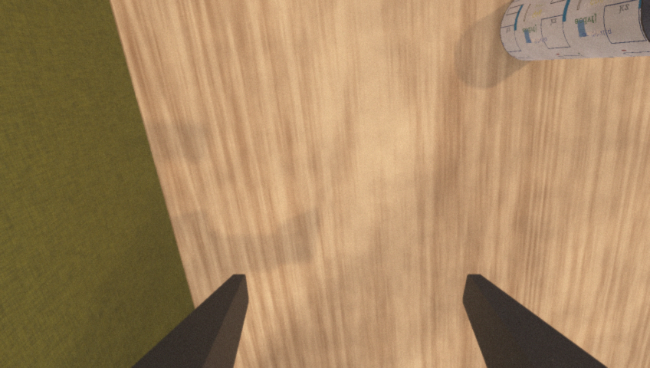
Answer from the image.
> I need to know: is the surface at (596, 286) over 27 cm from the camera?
yes
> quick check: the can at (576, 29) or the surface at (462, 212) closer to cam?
The can at (576, 29), it seems.
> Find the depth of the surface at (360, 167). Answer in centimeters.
The surface at (360, 167) sits about 32.0 cm away.
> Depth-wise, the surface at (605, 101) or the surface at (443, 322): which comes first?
The surface at (605, 101), I think.
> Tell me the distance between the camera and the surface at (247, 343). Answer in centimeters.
Depth: 37.3 cm.
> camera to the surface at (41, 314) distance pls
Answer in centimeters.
The depth is 38.2 cm.
